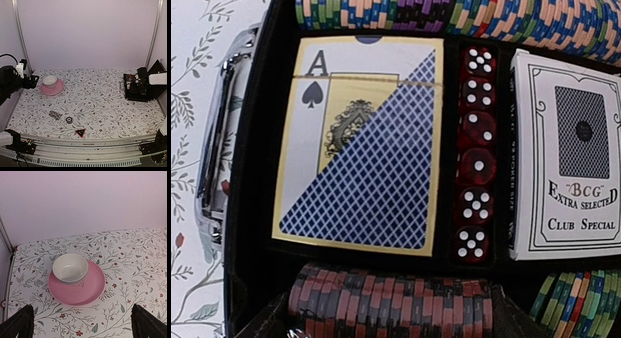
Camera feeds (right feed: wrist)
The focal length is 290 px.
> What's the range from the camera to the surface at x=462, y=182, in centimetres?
~11.6cm
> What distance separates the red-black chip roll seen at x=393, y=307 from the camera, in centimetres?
~7.9cm
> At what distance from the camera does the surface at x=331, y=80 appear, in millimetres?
~113mm
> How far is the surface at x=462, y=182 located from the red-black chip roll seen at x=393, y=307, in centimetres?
~5.8cm
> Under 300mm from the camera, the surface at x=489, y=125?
yes
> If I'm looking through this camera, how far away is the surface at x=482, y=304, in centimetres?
~7.9cm
